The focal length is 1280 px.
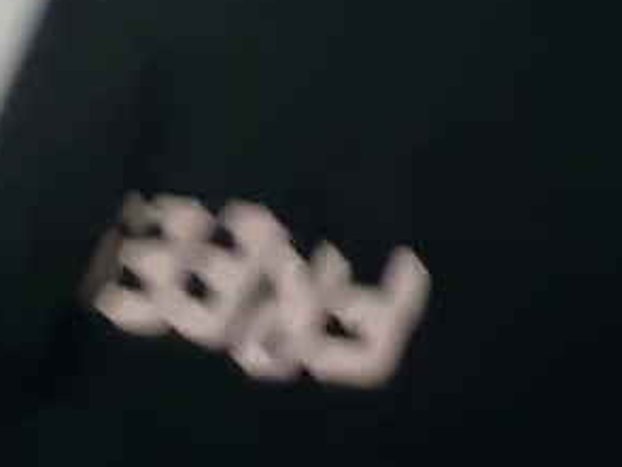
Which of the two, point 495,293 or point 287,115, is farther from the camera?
point 287,115

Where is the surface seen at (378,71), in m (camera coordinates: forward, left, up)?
(0.492, -0.026, 0.062)

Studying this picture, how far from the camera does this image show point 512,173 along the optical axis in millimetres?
422

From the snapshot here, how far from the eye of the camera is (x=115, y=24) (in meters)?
0.627

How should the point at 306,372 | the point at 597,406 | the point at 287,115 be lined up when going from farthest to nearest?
the point at 287,115
the point at 306,372
the point at 597,406

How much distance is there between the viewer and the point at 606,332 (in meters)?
0.367

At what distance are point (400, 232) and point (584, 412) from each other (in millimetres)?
109

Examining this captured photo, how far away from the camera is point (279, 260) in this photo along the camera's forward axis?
0.472 metres

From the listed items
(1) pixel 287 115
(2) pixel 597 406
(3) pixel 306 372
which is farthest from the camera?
(1) pixel 287 115

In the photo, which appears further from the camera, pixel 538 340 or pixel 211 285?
pixel 211 285

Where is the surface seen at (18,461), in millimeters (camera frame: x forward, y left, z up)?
(501, 111, -87)

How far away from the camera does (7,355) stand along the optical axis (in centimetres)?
53.9

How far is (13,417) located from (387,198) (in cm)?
17.8

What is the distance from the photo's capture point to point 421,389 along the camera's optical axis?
0.398 m

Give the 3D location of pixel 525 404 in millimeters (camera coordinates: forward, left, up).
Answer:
(370, -62, -50)

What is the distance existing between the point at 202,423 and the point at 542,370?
13.3cm

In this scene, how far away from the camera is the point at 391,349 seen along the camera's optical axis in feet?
1.359

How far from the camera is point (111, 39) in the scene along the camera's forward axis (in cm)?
62.3

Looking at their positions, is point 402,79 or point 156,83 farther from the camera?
point 156,83

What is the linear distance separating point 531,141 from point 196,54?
200 mm

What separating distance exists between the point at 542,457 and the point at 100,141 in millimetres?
295

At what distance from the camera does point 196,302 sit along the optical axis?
1.604ft

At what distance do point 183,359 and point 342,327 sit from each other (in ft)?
0.237
